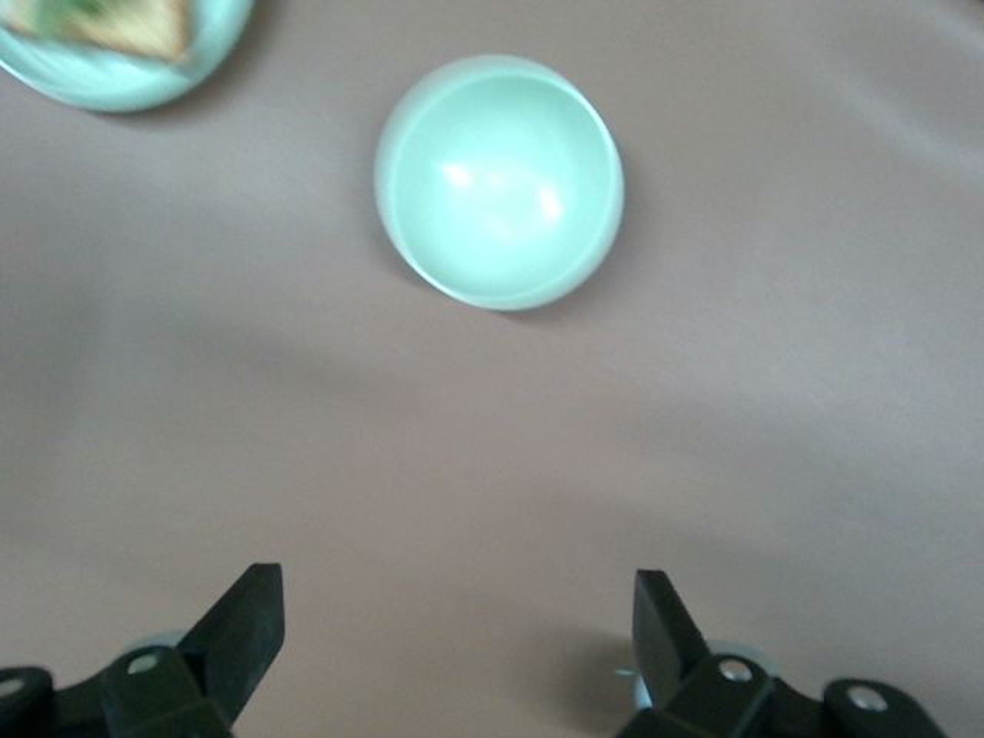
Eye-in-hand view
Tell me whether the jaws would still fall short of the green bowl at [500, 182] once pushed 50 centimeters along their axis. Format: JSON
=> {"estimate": false}
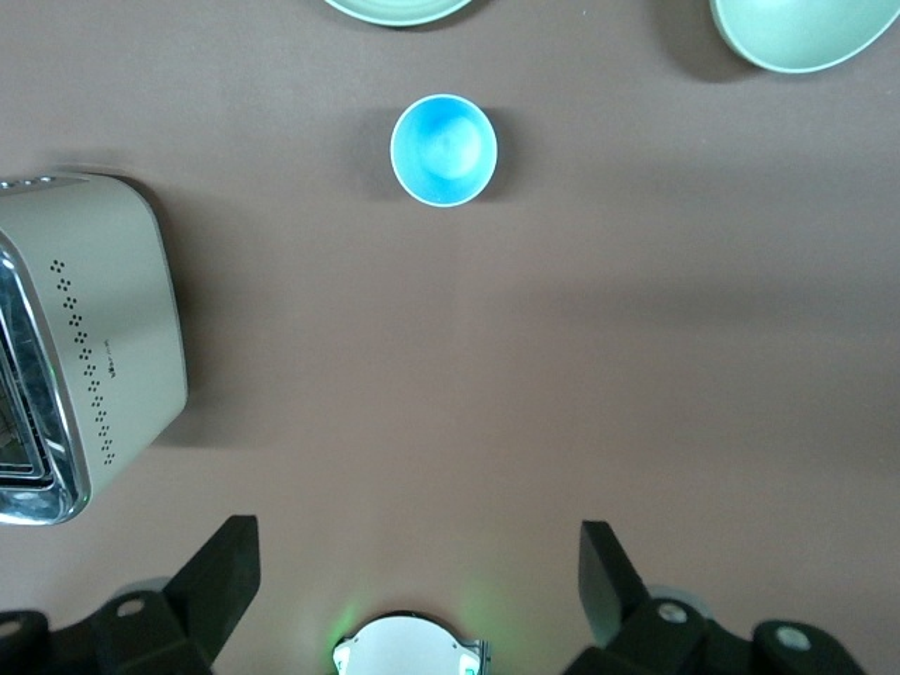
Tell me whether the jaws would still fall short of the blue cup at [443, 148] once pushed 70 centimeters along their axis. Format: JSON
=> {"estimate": false}
